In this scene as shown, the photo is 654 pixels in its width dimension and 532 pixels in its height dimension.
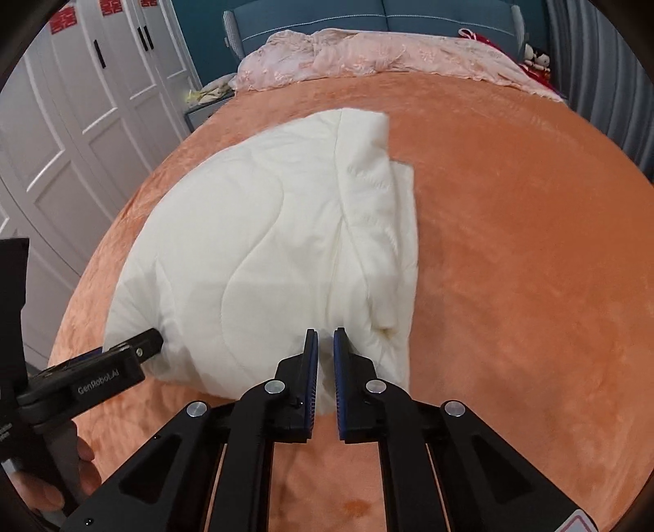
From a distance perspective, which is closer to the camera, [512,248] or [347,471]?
[347,471]

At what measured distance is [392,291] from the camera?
5.02 inches

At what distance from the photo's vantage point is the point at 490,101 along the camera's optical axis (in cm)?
52.6

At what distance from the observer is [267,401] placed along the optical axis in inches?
2.68

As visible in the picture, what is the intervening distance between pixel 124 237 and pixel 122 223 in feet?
0.235

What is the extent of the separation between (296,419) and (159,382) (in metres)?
0.231

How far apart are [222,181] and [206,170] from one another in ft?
0.115

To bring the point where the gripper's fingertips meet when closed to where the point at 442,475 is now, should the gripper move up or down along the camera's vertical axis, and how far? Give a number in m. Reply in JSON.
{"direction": "down", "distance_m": 0.022}

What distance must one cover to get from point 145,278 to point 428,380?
0.765 ft

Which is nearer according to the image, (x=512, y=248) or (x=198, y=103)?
(x=512, y=248)

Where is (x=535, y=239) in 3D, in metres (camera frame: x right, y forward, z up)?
(0.247, 0.223, 0.041)

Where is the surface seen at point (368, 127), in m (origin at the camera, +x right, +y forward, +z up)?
(0.035, 0.185, 0.122)

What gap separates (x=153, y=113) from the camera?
3.388 feet

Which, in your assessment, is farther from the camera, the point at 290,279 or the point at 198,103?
the point at 198,103

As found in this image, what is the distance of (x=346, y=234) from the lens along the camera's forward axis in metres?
0.139

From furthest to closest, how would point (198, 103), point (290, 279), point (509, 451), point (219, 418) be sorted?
point (198, 103) → point (290, 279) → point (219, 418) → point (509, 451)

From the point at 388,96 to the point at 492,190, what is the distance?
491mm

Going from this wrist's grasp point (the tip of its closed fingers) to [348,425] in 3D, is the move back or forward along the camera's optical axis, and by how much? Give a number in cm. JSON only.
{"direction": "back", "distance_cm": 6.5}

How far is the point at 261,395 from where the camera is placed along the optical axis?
0.232 ft

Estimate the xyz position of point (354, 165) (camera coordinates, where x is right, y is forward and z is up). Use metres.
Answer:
(0.020, 0.169, 0.077)

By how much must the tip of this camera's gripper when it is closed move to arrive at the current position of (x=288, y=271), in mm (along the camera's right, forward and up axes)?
(-22, 5, 38)

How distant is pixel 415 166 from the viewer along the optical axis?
33.7 centimetres

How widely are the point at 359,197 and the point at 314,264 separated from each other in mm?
56

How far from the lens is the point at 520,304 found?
0.613ft

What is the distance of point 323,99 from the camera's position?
639 mm

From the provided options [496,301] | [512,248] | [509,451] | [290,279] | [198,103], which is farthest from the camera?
[198,103]

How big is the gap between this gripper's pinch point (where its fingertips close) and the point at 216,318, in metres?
0.065
